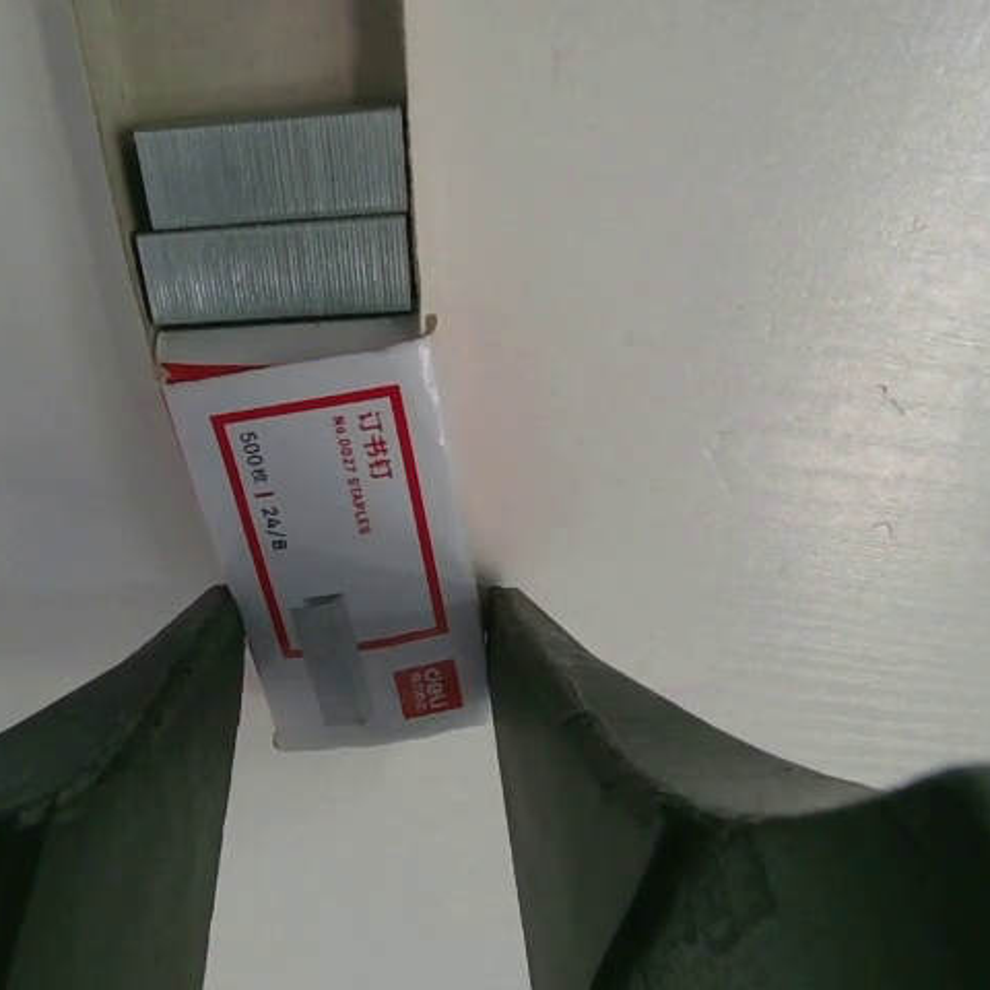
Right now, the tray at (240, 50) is 8.5 cm from the gripper tips.
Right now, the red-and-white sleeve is 2.7 cm from the gripper tips.
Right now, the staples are 5.9 cm from the gripper tips.
